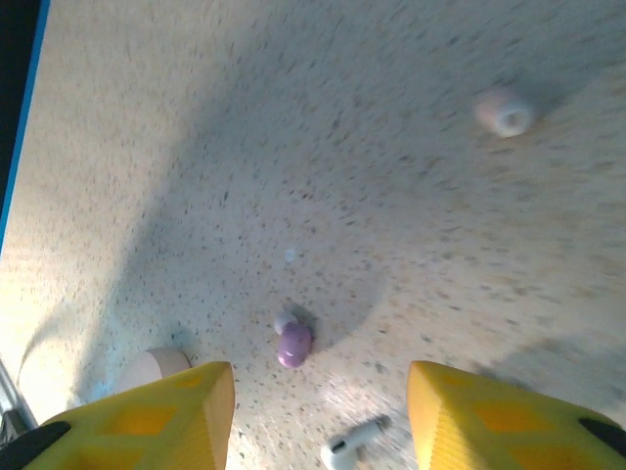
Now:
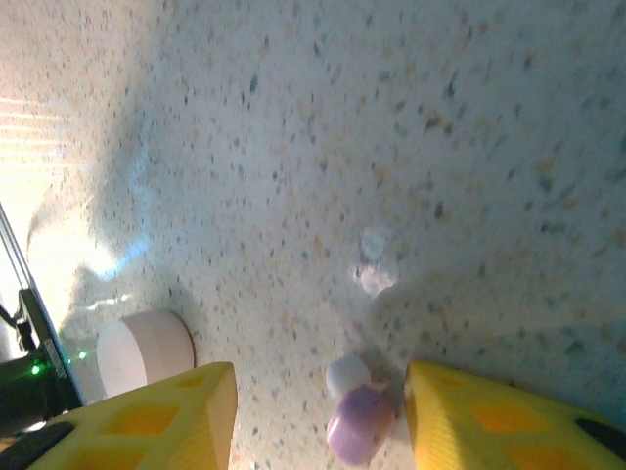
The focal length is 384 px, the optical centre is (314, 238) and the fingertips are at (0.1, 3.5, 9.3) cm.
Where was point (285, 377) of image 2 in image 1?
[254, 352]
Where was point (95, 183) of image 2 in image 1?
[110, 282]
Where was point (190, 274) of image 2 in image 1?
[188, 316]
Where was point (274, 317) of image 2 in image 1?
[245, 317]
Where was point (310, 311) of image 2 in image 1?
[264, 303]
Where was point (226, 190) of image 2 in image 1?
[212, 253]
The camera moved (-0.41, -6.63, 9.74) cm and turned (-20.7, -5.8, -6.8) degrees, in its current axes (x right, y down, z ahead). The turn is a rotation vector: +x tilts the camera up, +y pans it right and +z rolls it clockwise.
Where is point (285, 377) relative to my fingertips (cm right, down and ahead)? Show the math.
In image 1: (254, 352)
Lens distortion: small
With the camera's turn undone = (254, 352) rotated by (20.7, 5.8, 6.8) degrees = (291, 205)
Shift in y = 205 - 377 = -172 px
Pixels from centre = 205 - 238 = -33 px
Depth = (focal length * move down - pixels from centre * move ahead) / shift = (384 * (-6.63) - (-33) * 9.74) / (-172) = (-2545.92 - (-321.42)) / (-172) = -2224.5 / (-172) = 12.9 cm
Right of the camera = (x - centre x) * depth / focal length = (285 - 314) * 12.9 / 384 = -1.0 cm
Down from the camera = (y - centre y) * depth / focal length = (377 - 238) * 12.9 / 384 = 4.7 cm
From the fingertips = (right, down, depth) - fingertips = (-1.0, 4.7, 12.9) - (0.1, 3.5, 9.3) = (-1.1, 1.2, 3.6) cm
Would closing now pinch that exact spot? no
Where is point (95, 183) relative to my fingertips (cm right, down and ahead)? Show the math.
In image 1: (110, 282)
Lens distortion: small
With the camera's turn undone = (110, 282) rotated by (20.7, 5.8, 6.8) degrees = (156, 120)
Shift in y = 120 - 183 = -63 px
Pixels from centre = 120 - 238 = -118 px
Depth = (focal length * move down - pixels from centre * move ahead) / shift = (384 * (-6.63) - (-118) * 9.74) / (-63) = (-2545.92 - (-1149.32)) / (-63) = -1396.6 / (-63) = 22.2 cm
Right of the camera = (x - centre x) * depth / focal length = (95 - 314) * 22.2 / 384 = -12.7 cm
Down from the camera = (y - centre y) * depth / focal length = (183 - 238) * 22.2 / 384 = -3.2 cm
From the fingertips = (right, down, depth) - fingertips = (-12.7, -3.2, 22.2) - (0.1, 3.5, 9.3) = (-12.8, -6.7, 12.9) cm
Would closing now pinch that exact spot? no
